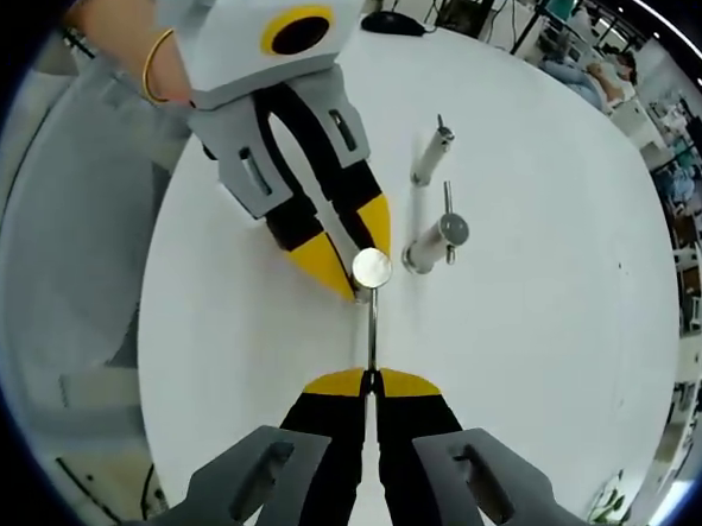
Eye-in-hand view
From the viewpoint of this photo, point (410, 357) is 17.3 cm away.
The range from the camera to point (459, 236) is 12.8 cm.
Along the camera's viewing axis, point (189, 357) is 16.1 cm out.
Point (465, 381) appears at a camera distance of 16.9 cm.
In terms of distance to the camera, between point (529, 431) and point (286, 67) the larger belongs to point (529, 431).
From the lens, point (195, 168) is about 20.0 cm away.
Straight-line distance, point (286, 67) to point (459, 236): 12.3 cm.
